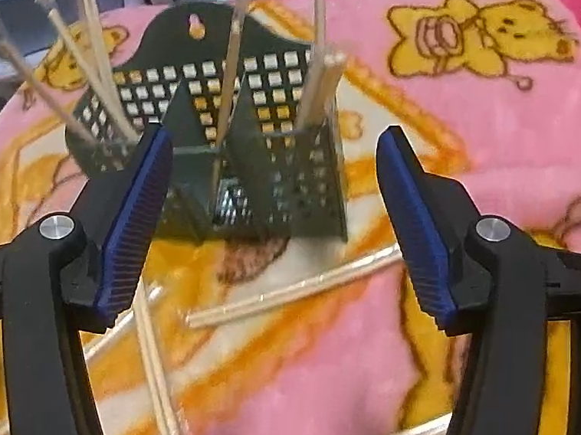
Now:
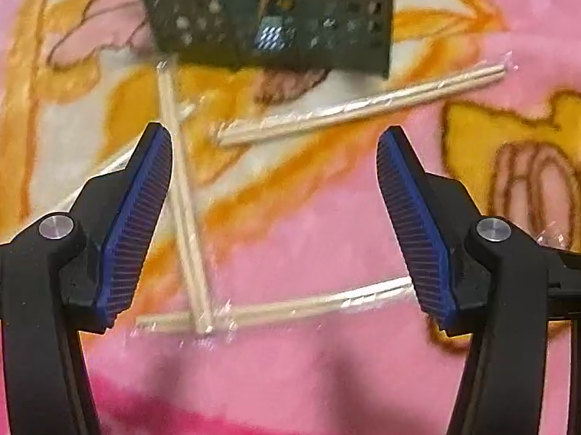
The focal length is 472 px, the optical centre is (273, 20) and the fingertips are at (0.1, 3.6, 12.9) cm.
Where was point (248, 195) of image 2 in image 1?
[218, 377]
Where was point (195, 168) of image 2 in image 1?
[167, 351]
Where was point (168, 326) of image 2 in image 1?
out of view
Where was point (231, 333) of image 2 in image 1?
out of view
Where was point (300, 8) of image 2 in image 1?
[251, 191]
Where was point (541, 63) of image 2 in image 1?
[506, 204]
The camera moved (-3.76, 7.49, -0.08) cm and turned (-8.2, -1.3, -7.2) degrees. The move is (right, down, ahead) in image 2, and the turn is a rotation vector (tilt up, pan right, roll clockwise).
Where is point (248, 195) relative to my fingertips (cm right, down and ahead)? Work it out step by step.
Match in image 1: (218, 377)
Lens distortion: too large to triangulate
Depth ~ 24.7 cm
Right of the camera ~ -1.4 cm
Down from the camera ~ 9.6 cm
Offset = (right, down, depth) - fingertips = (-1.4, 9.6, 24.7) - (0.1, 3.6, 12.9) = (-1.5, 6.0, 11.8) cm
If I closed now, would that point be between the fingertips? no
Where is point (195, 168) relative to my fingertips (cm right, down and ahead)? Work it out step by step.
Match in image 1: (167, 351)
Lens distortion: too large to triangulate
Depth ~ 26.7 cm
Right of the camera ~ -4.6 cm
Down from the camera ~ 8.8 cm
Offset = (right, down, depth) - fingertips = (-4.6, 8.8, 26.7) - (0.1, 3.6, 12.9) = (-4.7, 5.2, 13.8) cm
If I closed now, would that point be between the fingertips? no
